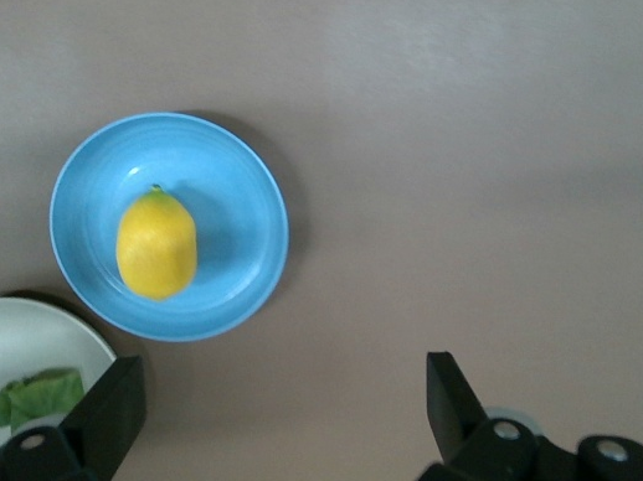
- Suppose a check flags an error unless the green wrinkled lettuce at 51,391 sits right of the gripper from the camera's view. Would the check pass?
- No
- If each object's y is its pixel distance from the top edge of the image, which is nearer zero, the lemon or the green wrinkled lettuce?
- The lemon
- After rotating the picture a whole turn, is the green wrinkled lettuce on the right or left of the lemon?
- Left
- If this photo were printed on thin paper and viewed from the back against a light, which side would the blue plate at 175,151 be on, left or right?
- Right
